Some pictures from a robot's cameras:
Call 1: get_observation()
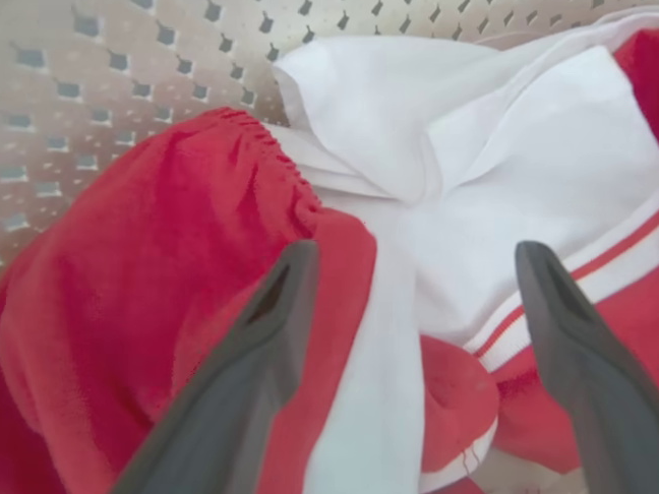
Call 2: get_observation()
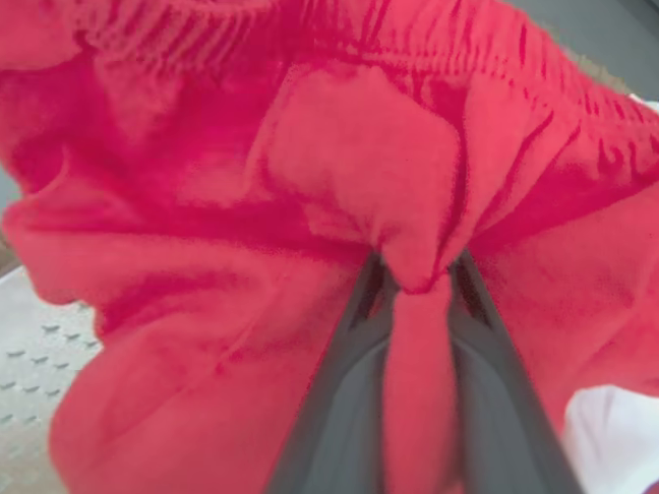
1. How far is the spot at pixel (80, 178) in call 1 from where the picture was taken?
6.3 inches
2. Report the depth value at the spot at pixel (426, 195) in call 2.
3.3 inches
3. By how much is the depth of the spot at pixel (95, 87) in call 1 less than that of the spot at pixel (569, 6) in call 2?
8.9 inches
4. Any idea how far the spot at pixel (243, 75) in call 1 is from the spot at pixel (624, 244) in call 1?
4.7 inches
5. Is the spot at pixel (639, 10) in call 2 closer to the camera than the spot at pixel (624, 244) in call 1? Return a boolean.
false
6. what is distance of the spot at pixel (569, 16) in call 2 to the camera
13.9 inches
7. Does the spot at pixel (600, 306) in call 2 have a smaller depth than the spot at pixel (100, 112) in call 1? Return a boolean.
true
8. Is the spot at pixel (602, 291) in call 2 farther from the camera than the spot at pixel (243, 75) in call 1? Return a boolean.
false
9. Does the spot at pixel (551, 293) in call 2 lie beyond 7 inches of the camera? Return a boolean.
false
